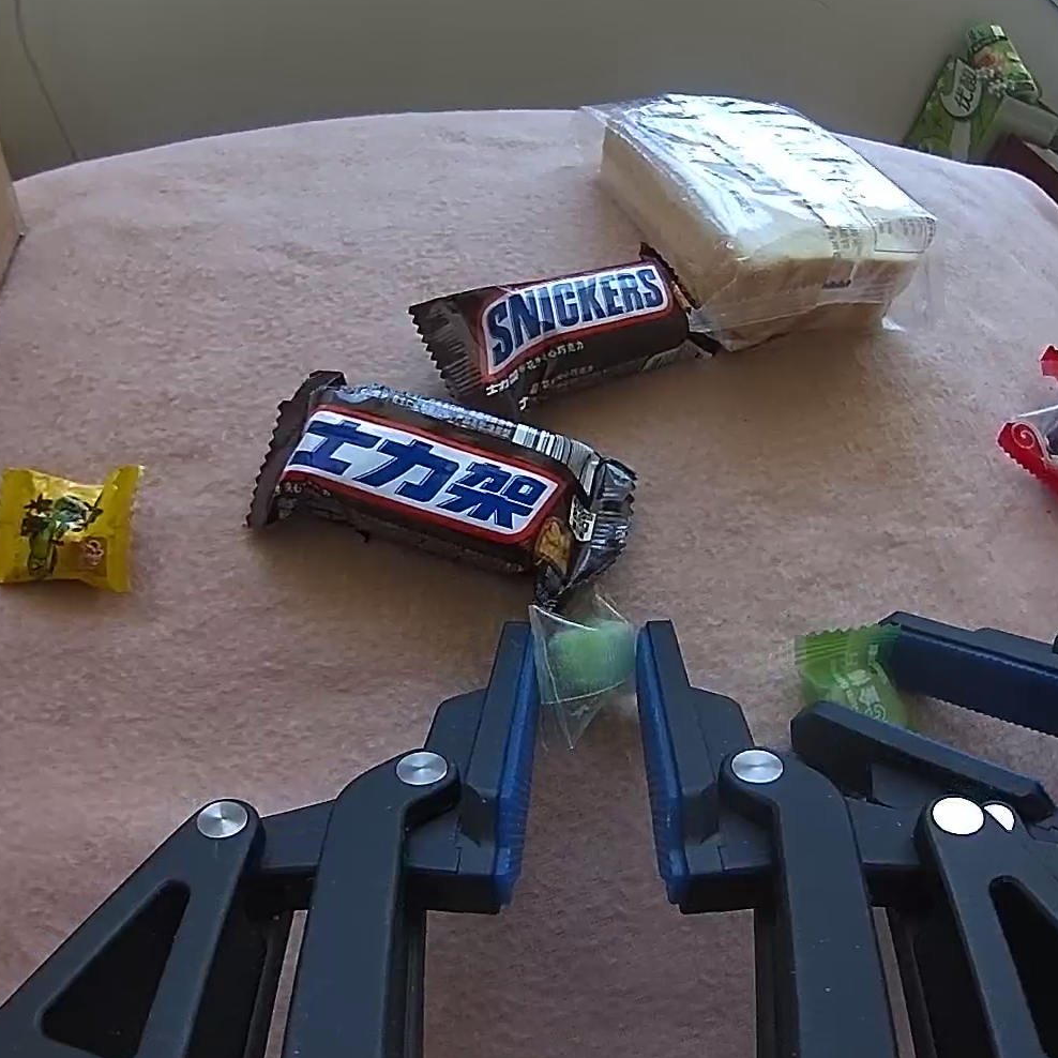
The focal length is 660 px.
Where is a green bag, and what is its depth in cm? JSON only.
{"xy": [977, 89], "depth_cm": 68.8}
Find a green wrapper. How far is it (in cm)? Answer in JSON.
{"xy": [848, 678], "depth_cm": 13.1}
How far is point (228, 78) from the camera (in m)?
0.473
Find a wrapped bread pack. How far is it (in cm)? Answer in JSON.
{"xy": [762, 217], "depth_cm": 16.7}
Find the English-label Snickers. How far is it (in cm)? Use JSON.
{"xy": [570, 330], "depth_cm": 15.5}
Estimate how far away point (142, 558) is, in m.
0.120
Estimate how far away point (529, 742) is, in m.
0.094
